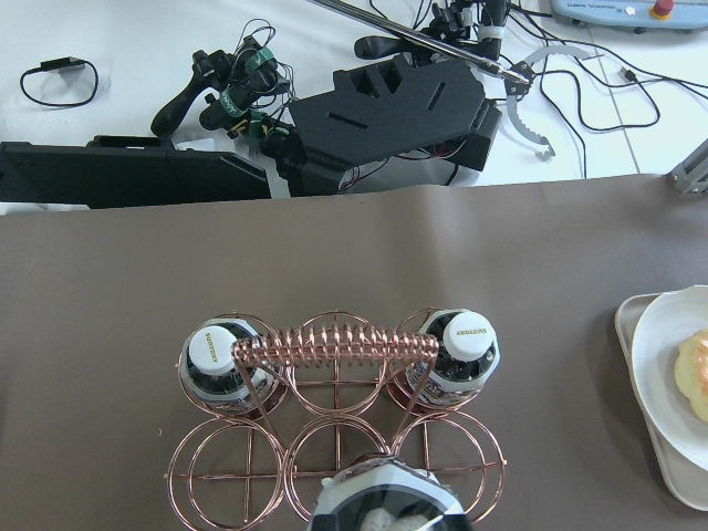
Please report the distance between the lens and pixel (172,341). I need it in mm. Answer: About 552 millimetres.
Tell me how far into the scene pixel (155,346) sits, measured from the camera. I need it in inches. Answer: 21.6 inches or so.
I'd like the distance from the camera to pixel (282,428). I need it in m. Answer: Pixel (282,428) sits about 0.521 metres away.
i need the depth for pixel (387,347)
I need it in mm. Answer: The depth is 234 millimetres.
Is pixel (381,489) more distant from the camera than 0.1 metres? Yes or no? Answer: yes
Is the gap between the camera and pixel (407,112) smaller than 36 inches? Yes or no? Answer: yes
